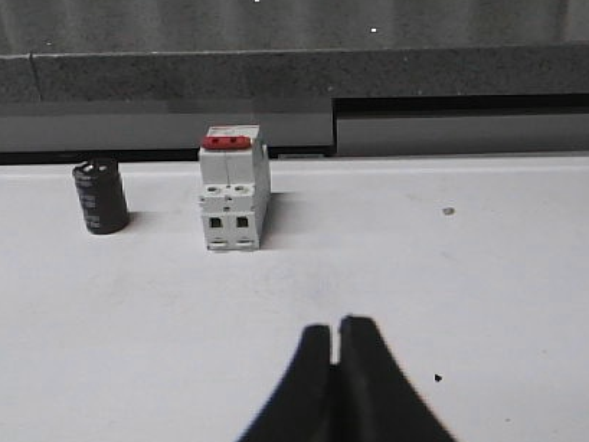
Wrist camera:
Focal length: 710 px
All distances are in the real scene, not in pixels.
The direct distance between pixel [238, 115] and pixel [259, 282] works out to 181mm.
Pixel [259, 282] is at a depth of 445mm.
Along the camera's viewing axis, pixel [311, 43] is 536mm out.
